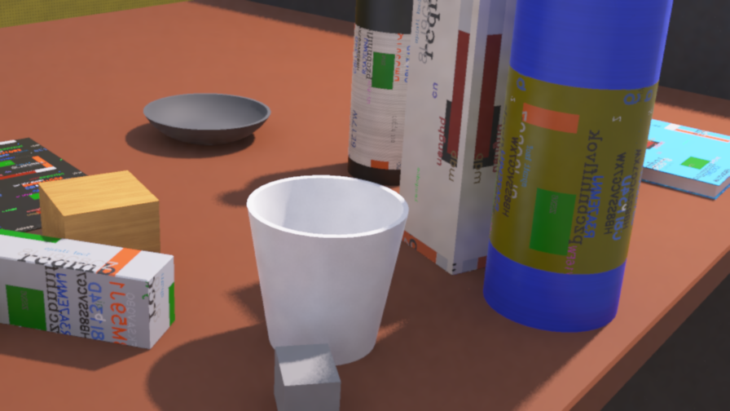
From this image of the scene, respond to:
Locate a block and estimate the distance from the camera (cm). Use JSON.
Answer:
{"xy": [306, 378], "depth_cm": 46.2}

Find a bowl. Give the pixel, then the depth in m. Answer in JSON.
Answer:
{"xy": [207, 117], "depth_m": 0.925}

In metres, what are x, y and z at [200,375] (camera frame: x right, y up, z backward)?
(-0.090, -0.093, -0.511)

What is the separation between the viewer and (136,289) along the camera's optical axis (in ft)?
1.704

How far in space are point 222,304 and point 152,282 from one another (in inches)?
2.88

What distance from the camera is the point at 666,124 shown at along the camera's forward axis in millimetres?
967

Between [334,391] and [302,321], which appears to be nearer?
[334,391]

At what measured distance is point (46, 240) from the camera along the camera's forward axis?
1.825ft

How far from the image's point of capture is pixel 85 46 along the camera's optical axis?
3.925ft

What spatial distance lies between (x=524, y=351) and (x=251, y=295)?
0.578ft

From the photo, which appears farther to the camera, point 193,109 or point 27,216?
point 193,109

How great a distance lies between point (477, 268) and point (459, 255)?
2.2cm

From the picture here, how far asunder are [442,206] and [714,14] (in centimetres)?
63.7

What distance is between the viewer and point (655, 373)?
1288mm

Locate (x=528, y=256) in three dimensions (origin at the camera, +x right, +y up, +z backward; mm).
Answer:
(99, -31, -567)

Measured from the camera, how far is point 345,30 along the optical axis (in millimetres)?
1380

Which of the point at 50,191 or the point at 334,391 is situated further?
the point at 50,191

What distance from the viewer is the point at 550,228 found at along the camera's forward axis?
0.555m

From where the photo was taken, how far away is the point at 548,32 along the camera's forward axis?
20.45 inches

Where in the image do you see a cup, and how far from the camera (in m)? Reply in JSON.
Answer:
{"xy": [326, 268], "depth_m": 0.492}
